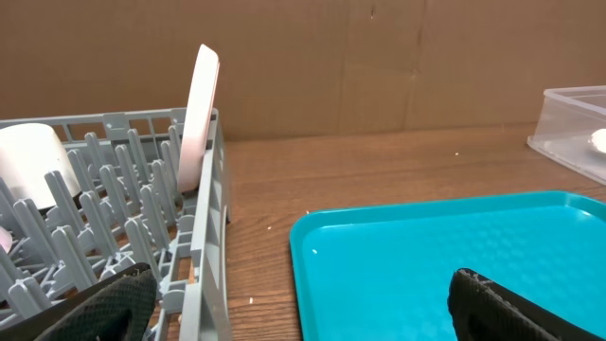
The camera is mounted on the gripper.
How big is the gap between the gripper tips and the teal tray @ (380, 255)? Answer in millimeters.
Answer: Around 263 mm.
Teleop check — nudging the hand 50 mm forward, would it still be short of the grey dish rack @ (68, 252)? Return a boolean.
Answer: True
How much more must the gripper move forward for its fingers to be level with the small white cup? Answer in millimeters.
Answer: Around 240 mm.
